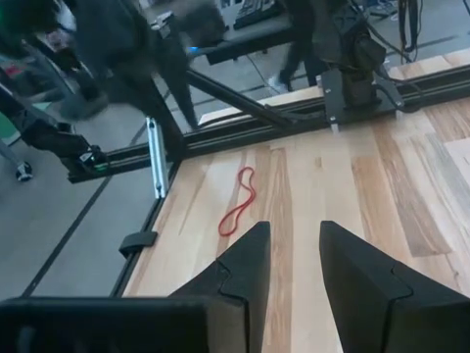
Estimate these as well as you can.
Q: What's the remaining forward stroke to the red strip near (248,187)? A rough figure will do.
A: 0.38 m
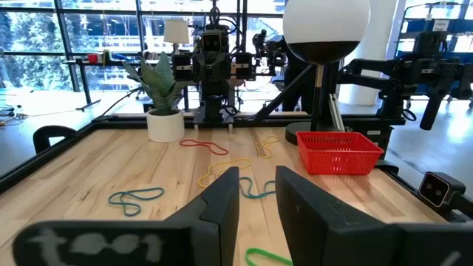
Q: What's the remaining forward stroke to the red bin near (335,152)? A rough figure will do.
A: 0.33 m
